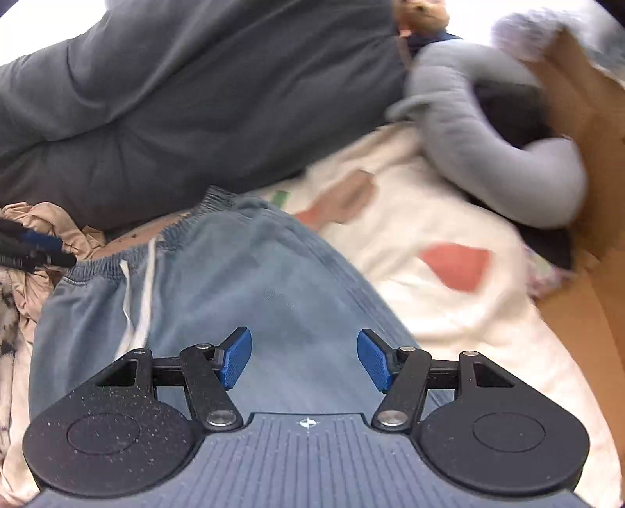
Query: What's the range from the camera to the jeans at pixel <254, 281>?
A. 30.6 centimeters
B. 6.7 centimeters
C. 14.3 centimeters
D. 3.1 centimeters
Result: A.
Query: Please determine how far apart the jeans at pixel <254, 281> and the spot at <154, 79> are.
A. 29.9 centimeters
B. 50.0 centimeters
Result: A.
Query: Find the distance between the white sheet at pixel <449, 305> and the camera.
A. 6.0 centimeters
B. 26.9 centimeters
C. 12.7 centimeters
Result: B.
